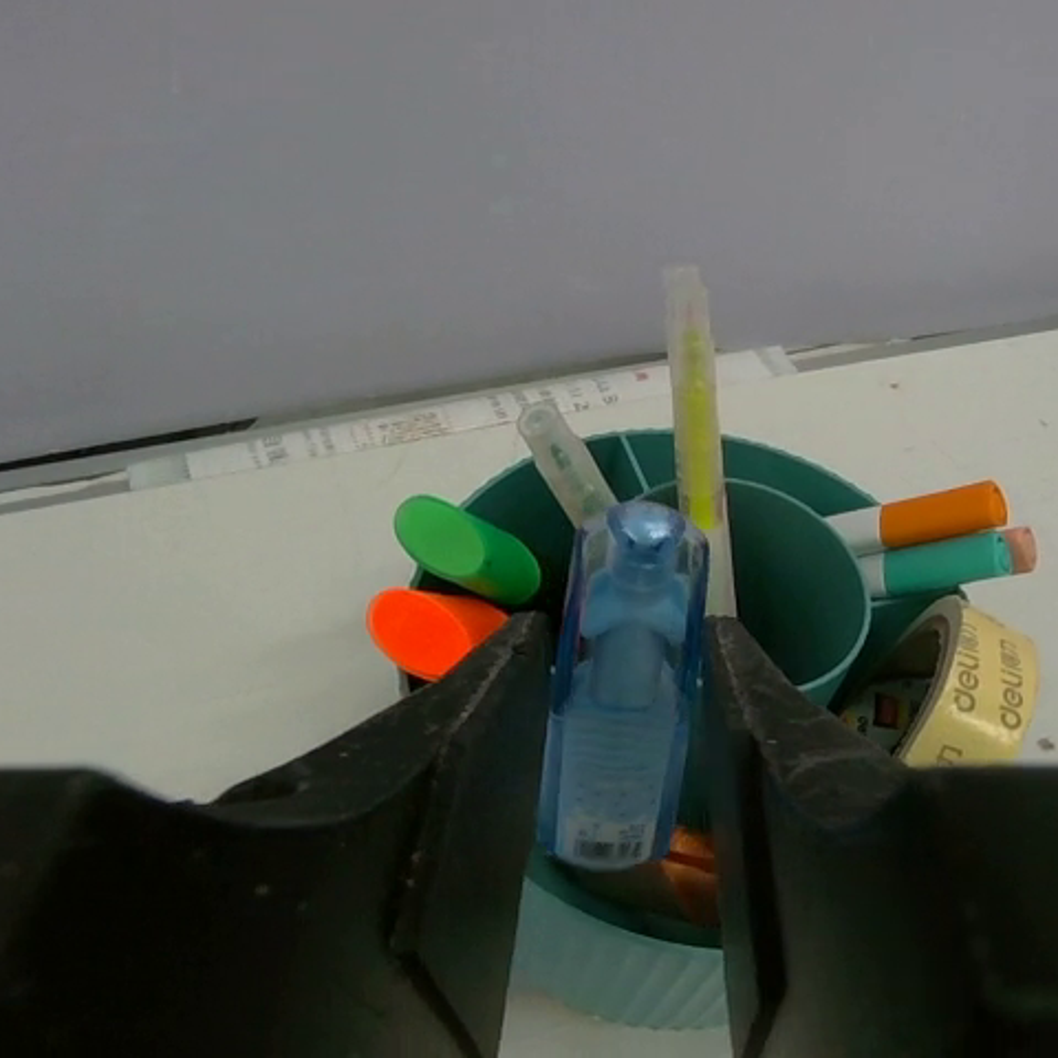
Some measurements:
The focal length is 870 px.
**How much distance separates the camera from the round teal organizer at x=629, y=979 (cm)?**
The round teal organizer at x=629, y=979 sits about 18.3 centimeters away.

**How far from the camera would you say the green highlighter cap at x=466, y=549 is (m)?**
Close to 0.191 meters.

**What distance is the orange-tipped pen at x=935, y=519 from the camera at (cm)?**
Depth: 21.8 centimeters.

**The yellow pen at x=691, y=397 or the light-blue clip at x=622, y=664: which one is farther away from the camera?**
The yellow pen, I'd say.

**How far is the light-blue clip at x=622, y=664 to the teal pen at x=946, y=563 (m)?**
Around 0.114 meters.

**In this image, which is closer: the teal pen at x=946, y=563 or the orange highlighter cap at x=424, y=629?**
Should be the orange highlighter cap.

